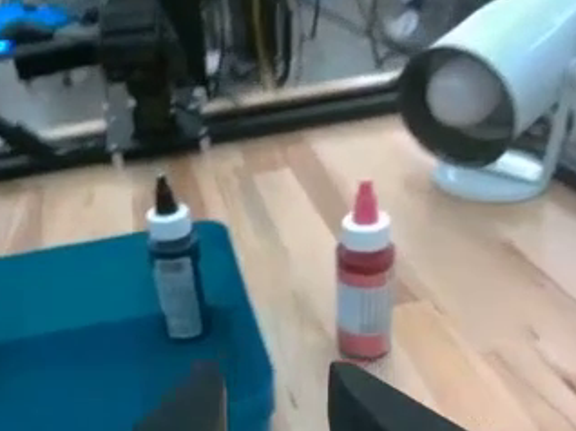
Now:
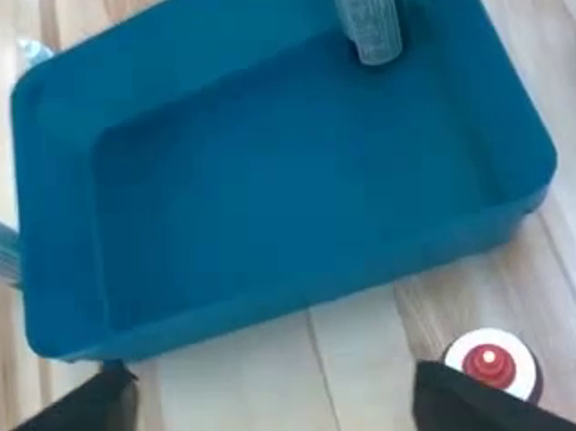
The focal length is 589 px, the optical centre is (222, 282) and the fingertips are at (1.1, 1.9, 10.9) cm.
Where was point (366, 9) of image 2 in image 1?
[173, 286]
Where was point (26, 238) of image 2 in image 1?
out of view
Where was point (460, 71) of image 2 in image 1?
[239, 349]
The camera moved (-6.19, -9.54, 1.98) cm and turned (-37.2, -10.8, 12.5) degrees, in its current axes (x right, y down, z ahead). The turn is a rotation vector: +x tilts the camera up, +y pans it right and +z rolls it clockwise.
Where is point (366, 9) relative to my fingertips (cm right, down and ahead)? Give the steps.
In image 1: (173, 286)
Lens distortion: small
With the camera's turn undone = (173, 286) rotated by (37.2, 10.8, -12.5) degrees = (242, -156)
Disparity in y = -156 - 9 = -165 px
Pixels from centre = -156 - 282 = -438 px
Depth = (focal length × move down - pixels from centre × move ahead) / disparity = (589 × (-9.54) - (-438) × 1.98) / (-165) = (-5619.06 - (-867.24)) / (-165) = -4751.82 / (-165) = 28.8 cm
Right of the camera ≈ 7.1 cm
Down from the camera ≈ -13.5 cm
Offset = (right, down, depth) - fingertips = (7.1, -13.5, 28.8) - (1.1, 1.9, 10.9) = (6.0, -15.4, 17.9) cm
Between the fingers? no
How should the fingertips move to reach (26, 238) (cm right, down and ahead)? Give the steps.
In image 1: out of view, so can't triangulate
Estimated depth ≈ 31.9 cm
Right of the camera = (x - centre x) × depth / focal length = (26 - 222) × 31.9 / 589 = -10.6 cm
Down from the camera = (y - centre y) × depth / focal length = (238 - 282) × 31.9 / 589 = -2.4 cm
Offset = (right, down, depth) - fingertips = (-10.6, -2.4, 31.9) - (1.1, 1.9, 10.9) = (-11.7, -4.3, 21.0) cm
Between the fingers? no
